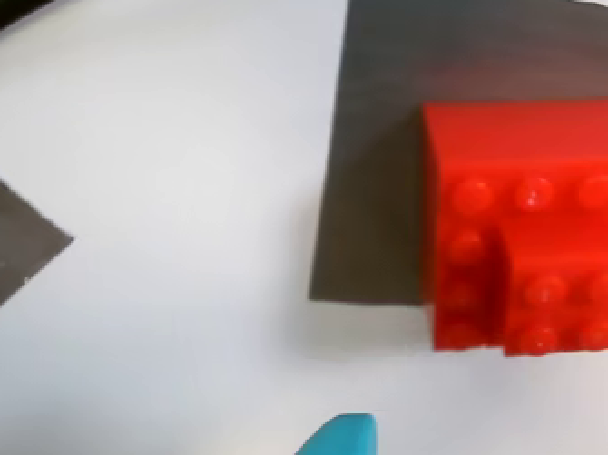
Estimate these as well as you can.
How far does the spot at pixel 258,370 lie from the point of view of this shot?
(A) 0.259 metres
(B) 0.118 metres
(B)
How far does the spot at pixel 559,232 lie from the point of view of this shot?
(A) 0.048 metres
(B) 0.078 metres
(B)
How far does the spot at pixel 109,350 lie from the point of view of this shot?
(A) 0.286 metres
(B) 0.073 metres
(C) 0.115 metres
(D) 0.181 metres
(C)
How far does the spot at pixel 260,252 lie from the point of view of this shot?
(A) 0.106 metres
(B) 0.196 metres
(A)
